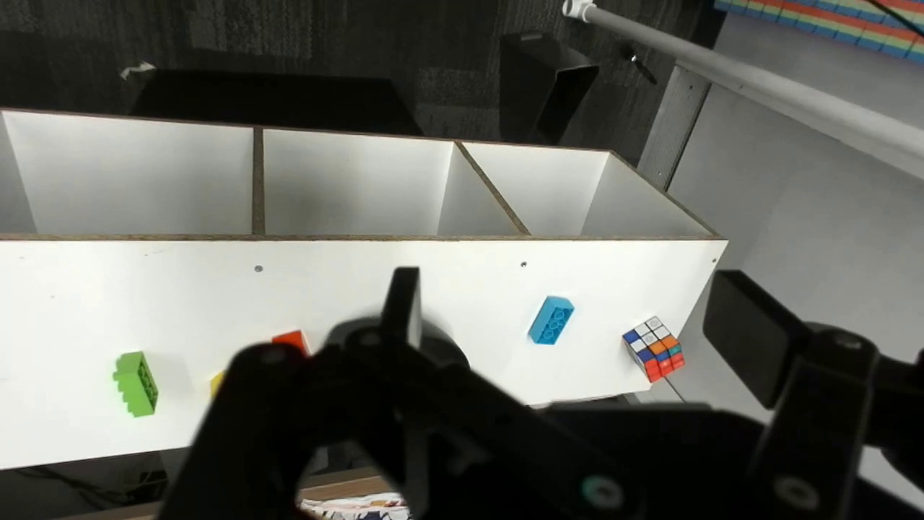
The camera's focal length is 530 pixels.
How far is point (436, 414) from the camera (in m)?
0.09
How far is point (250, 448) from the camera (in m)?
0.08
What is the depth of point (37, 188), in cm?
72.2
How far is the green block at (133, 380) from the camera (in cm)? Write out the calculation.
Real size: about 6.8 cm
Edge pixels: (123, 354), (148, 415)
Apparent size = sqrt((148 - 123)^2 + (415 - 354)^2) = 66 px
Depth = focal length * real size / apparent size = 530 * 6.8 / 66 = 54.6 cm
